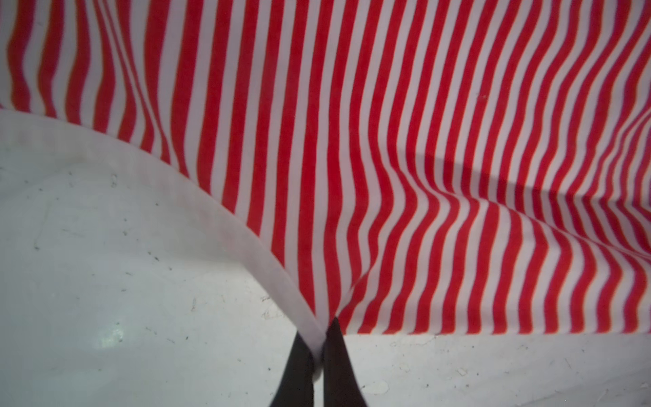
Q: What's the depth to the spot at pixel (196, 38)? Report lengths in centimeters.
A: 9.3 centimeters
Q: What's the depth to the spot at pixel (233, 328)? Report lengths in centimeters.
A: 12.8 centimeters
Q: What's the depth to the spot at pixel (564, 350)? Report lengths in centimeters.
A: 15.0 centimeters
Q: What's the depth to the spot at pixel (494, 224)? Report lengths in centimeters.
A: 11.8 centimeters
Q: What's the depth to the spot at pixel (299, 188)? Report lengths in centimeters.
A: 10.8 centimeters
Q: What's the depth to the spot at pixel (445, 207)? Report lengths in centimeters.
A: 11.4 centimeters
